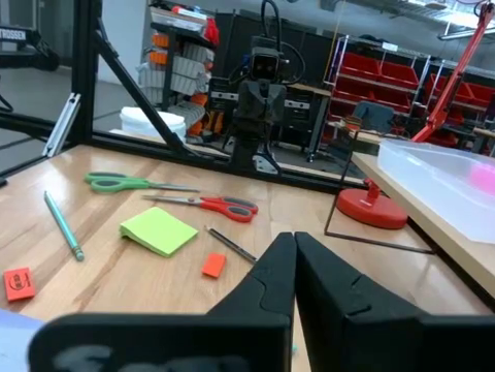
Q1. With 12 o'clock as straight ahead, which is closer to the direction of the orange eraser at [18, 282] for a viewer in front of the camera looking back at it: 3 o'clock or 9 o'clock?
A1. 3 o'clock

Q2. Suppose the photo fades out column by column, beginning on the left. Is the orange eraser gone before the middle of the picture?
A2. yes

